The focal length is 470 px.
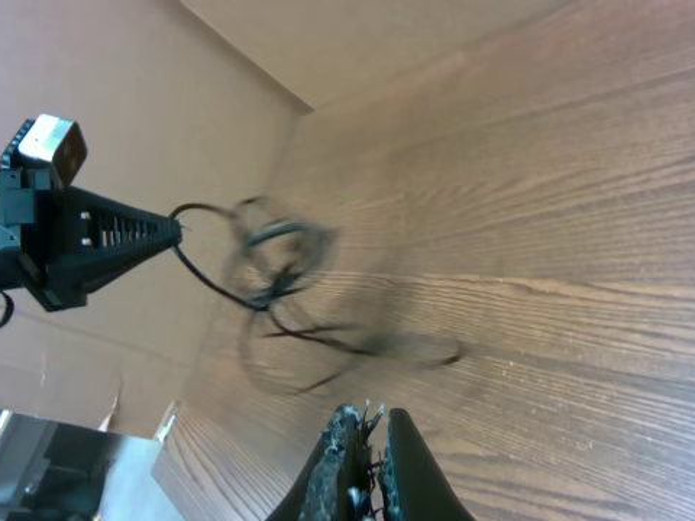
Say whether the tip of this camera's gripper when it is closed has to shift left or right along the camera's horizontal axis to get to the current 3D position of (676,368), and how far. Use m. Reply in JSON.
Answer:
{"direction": "right", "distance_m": 0.230}

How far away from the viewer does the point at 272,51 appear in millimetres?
914

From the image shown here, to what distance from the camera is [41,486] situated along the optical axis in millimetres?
3385

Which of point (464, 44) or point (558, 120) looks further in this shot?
point (464, 44)

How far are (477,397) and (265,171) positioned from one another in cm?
78.3

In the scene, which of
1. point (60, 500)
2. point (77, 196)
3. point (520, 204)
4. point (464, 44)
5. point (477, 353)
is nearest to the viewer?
point (77, 196)

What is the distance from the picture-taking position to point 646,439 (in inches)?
12.48

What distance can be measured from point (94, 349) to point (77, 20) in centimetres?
58.4

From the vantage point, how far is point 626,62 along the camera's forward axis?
0.460 m

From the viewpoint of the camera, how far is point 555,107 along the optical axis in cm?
50.8

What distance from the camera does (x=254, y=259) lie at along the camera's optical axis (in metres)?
0.968

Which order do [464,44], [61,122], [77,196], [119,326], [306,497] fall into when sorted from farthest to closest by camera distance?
[119,326]
[464,44]
[61,122]
[77,196]
[306,497]

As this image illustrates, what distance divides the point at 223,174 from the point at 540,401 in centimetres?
82.4

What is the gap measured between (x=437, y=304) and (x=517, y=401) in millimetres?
151

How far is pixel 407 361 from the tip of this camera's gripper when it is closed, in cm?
44.4

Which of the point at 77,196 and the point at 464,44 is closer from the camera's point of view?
the point at 77,196

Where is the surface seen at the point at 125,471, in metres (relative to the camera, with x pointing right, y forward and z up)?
(-1.627, 3.573, -1.551)

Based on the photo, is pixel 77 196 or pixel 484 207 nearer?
pixel 77 196

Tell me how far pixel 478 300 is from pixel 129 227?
330 millimetres

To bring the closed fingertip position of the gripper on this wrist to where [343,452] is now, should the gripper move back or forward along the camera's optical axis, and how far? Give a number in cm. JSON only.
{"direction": "back", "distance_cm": 2.1}

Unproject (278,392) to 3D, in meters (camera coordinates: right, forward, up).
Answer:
(-0.099, 0.701, -0.195)

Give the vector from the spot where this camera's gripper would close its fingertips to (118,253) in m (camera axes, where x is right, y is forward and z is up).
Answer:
(-0.166, 0.244, 0.039)

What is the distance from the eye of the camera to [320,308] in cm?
70.6

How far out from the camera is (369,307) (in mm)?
618

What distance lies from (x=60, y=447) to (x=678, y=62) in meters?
4.289

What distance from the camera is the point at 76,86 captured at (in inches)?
33.87

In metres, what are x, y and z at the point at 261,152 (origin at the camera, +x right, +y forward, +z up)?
(-0.191, 1.070, 0.242)
